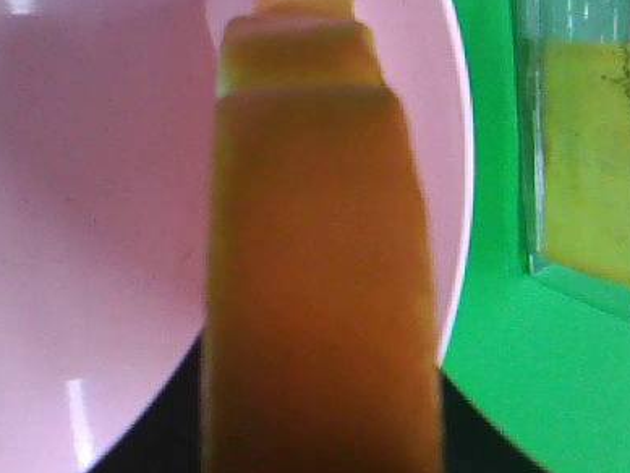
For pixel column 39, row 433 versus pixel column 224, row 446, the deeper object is pixel column 39, row 433.
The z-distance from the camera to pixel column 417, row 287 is 6.5 cm.
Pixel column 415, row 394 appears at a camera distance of 6.4 cm.
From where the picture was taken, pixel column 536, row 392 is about 32.7 cm away.
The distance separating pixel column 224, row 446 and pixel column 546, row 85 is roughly 23.0 cm.
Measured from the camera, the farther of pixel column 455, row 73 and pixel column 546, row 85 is pixel column 546, row 85.
